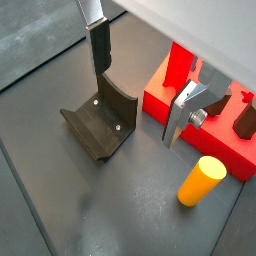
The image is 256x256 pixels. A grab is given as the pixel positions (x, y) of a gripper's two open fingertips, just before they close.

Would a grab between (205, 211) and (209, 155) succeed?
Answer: Yes

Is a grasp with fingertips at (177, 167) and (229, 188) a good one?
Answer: Yes

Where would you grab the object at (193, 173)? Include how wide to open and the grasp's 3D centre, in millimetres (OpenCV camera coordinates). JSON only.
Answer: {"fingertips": [[200, 208], [203, 153]], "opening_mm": 65, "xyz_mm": [110, 55, 223]}

